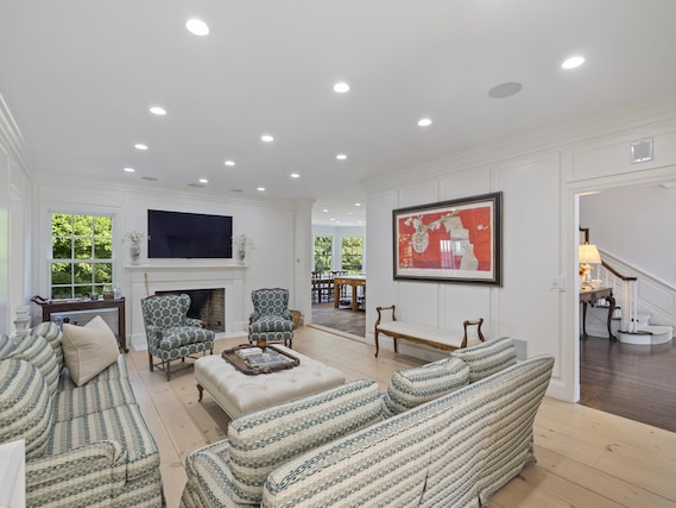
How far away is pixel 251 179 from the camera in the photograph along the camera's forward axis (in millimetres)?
5250

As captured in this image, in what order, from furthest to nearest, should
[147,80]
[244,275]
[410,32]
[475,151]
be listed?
[244,275], [475,151], [147,80], [410,32]

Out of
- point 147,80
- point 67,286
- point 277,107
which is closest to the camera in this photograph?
point 147,80

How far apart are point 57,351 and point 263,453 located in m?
2.41

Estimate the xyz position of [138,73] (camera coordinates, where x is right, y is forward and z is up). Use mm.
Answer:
(-1356, 2270, 1228)

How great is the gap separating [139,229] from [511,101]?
5.48 metres

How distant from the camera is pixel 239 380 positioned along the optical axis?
2.71 meters

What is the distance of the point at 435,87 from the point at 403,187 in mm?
2465

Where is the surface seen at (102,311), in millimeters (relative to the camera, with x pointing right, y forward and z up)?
(-3727, 5295, -905)

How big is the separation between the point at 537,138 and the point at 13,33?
4.16 metres

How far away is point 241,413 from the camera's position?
7.86 ft

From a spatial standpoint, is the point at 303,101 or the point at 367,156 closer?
the point at 303,101

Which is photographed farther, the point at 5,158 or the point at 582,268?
the point at 582,268

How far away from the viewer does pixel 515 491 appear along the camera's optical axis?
6.60 ft

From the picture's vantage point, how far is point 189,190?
19.3 feet

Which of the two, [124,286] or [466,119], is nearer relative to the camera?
[466,119]

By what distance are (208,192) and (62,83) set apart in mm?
3672

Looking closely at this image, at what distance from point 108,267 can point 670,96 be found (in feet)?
22.9

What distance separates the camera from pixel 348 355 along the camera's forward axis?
488 centimetres

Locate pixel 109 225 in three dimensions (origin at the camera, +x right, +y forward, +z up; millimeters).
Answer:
(-3655, 5353, 456)

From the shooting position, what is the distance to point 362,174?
16.6 ft

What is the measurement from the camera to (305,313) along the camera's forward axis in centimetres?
716

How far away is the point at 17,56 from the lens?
208 centimetres
